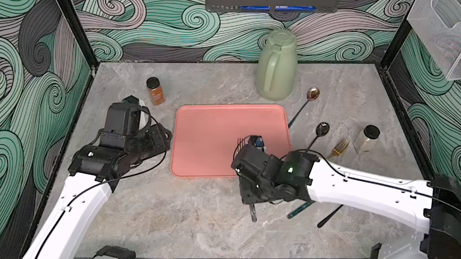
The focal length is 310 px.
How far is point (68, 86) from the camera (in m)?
1.10
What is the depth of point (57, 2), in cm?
102.5
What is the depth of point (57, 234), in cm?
43.6
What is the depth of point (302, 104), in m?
1.11
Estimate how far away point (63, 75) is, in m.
1.06
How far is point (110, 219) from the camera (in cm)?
84.7
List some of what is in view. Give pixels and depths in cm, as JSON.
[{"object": "orange spice jar black lid", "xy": [153, 82], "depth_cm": 104.0}]
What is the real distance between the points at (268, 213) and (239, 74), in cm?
53.3
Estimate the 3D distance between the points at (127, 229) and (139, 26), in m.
0.69
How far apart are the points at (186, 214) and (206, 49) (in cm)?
62.7
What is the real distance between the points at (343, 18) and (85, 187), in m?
0.99
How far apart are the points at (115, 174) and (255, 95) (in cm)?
68.6
